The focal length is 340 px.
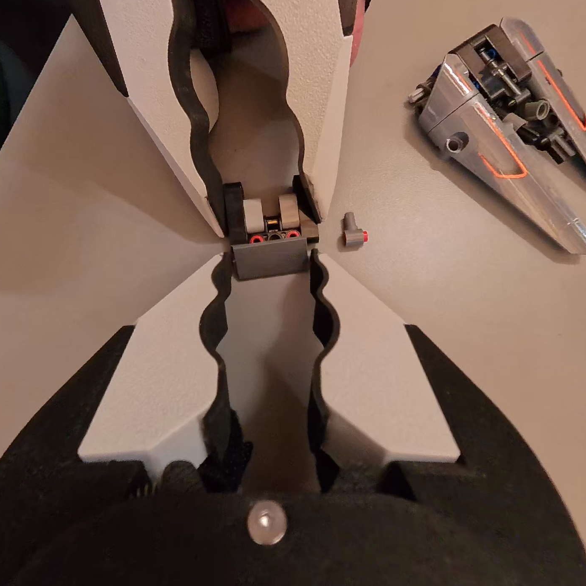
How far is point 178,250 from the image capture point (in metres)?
0.156

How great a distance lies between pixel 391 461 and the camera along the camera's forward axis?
0.210 ft

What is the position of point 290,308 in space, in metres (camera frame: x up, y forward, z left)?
(-0.007, 0.153, 0.002)

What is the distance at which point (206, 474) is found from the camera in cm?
13.7

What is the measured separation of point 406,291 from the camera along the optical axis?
156 mm

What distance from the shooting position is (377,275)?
157 mm

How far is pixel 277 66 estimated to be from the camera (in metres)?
0.177

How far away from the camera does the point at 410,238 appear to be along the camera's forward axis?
0.161 m

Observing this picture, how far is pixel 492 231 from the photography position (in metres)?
0.163

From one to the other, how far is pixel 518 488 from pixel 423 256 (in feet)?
0.370

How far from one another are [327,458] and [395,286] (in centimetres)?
7.9

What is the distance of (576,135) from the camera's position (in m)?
0.161

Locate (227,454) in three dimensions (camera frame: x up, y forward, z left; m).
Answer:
(-0.066, 0.139, 0.028)

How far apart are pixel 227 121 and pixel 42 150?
96 mm

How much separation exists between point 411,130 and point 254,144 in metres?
0.078

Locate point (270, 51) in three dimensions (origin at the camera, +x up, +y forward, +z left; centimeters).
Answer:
(13.0, 17.9, 1.3)
